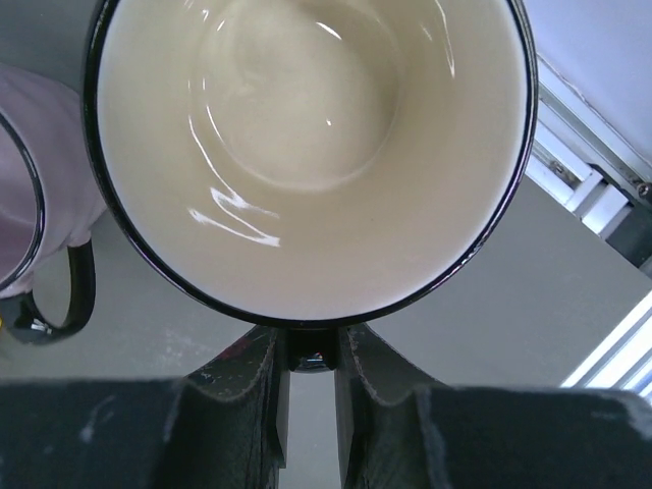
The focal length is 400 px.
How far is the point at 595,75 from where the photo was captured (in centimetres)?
22.9

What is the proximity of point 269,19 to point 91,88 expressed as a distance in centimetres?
5.6

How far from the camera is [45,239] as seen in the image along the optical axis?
5.73 inches

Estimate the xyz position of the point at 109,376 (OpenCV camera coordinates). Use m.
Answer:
(-0.143, 0.085, 0.261)

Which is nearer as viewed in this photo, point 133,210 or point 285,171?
point 133,210

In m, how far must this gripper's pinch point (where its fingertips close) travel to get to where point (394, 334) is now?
0.143

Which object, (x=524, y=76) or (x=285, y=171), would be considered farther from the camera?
(x=285, y=171)

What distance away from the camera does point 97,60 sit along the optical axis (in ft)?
0.260

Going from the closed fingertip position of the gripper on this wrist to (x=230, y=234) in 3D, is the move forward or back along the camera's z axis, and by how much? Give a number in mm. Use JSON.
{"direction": "back", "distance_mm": 42}

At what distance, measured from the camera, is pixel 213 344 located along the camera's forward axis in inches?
10.33

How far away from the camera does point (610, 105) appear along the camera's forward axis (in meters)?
0.239

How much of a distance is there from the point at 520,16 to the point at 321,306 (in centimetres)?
7.8

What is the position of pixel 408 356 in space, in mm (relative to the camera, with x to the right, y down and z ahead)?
(59, 77, 284)

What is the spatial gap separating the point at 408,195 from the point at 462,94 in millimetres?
29

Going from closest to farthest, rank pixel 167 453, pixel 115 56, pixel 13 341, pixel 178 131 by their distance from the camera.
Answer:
pixel 167 453 < pixel 115 56 < pixel 178 131 < pixel 13 341

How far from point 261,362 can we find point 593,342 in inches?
12.27

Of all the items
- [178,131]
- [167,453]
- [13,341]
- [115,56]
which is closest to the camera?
[167,453]

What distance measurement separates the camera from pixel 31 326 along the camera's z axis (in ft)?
0.536

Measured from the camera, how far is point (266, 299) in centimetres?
9.7

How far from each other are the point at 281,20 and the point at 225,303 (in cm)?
8.2

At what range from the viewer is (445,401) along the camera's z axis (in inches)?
1.30

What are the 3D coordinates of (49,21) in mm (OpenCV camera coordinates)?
(-135, -111, 193)

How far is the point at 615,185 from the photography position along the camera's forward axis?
0.867 ft

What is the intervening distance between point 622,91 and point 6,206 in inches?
14.11

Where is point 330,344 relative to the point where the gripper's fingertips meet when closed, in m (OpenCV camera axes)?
(0.005, 0.003, -0.054)

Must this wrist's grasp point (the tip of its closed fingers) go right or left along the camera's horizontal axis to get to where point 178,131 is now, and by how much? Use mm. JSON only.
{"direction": "left", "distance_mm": 36}

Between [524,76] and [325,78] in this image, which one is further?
[325,78]
